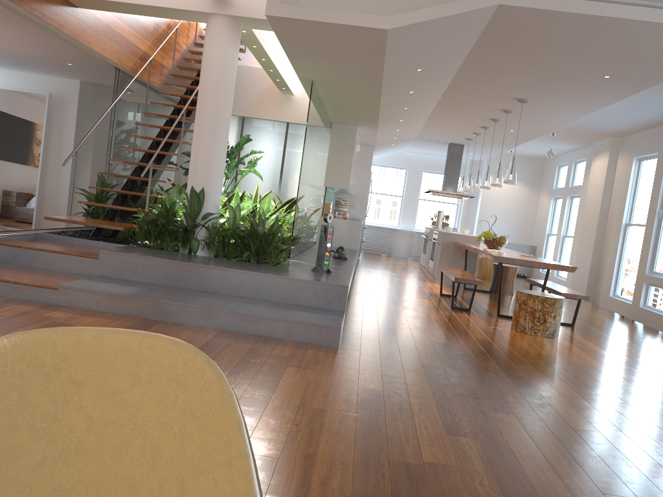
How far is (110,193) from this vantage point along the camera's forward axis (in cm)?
712

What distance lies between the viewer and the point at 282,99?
947 centimetres

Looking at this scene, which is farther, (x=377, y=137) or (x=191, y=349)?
(x=377, y=137)

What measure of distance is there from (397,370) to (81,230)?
13.6ft

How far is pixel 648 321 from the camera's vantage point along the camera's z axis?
24.7ft

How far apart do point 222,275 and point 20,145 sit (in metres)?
5.70

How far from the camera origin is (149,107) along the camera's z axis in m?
7.93

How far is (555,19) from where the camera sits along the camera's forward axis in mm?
4103

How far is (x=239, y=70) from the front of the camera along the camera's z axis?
9.49 meters

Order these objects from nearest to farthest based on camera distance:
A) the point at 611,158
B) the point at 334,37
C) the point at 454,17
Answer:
the point at 454,17, the point at 334,37, the point at 611,158

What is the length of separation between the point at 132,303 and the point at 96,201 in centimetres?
263

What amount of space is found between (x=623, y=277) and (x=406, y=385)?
6508mm

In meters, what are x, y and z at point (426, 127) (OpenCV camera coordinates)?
(1.60, -2.04, 9.67)

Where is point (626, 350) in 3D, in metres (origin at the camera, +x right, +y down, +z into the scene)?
(2.85, 0.98, 5.55)

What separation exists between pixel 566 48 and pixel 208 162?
10.6 feet

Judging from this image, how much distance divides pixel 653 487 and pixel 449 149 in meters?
9.28

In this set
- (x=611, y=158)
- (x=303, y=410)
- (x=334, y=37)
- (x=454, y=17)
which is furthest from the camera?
(x=611, y=158)

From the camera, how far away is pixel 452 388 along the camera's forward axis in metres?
3.47

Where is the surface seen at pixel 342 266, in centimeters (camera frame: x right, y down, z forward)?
(11, 19, 615)

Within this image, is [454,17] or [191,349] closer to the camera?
[191,349]

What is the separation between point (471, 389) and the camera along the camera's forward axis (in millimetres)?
3506

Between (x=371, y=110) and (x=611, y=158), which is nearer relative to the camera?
(x=371, y=110)

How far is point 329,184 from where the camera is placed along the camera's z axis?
29.3ft
